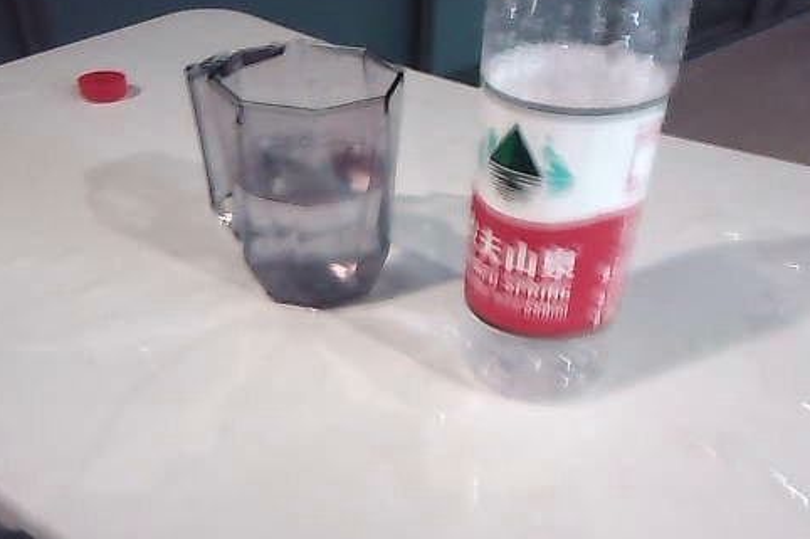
In camera coordinates, the half-filled mug at (306,172) has a depth of 0.310 m.
The distance of the table at (662,533) from the half-filled mug at (306,172) is about 0.190 m.
The width of the half-filled mug at (306,172) is 0.089 m.
